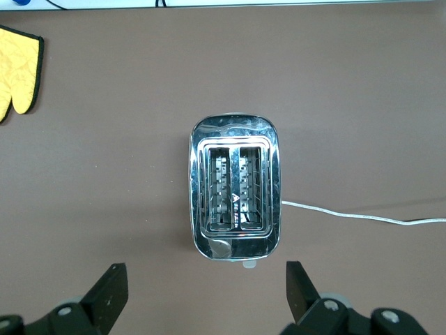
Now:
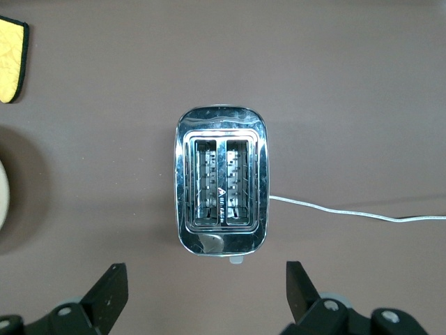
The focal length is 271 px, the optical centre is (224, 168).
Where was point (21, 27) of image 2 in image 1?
[37, 41]
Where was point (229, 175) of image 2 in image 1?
[241, 181]
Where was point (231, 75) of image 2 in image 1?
[239, 83]
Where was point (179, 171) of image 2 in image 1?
[194, 178]
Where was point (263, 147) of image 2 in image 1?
[274, 153]
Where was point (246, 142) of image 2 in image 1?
[258, 148]
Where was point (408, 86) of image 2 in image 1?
[413, 91]
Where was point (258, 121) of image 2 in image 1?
[269, 128]
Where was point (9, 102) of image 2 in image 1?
[24, 113]
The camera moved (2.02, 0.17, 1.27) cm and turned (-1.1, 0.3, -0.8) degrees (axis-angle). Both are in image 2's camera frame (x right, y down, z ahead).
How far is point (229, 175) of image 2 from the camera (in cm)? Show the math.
In image 1: (241, 181)
Lens distortion: small
Without the rotation = (241, 181) rotated by (1.1, -0.3, 0.8) degrees = (239, 176)
Disparity in x = 239 − 229 = 10 px
Pixels from centre = 239 − 224 = 15 px
Depth = (focal length × move right − pixels from centre × move ahead) / disparity = (271 × 2.02 − 15 × 1.27) / 10 = (547.42 − 19.05) / 10 = 528.37 / 10 = 52.8 cm
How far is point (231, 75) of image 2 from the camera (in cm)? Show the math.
In image 1: (239, 83)
Lens distortion: small
Without the rotation = (239, 83) rotated by (1.1, -0.3, 0.8) degrees = (239, 77)
Disparity in x = 239 − 231 = 8 px, too small to triangulate
Estimated depth ≈ 61.2 cm
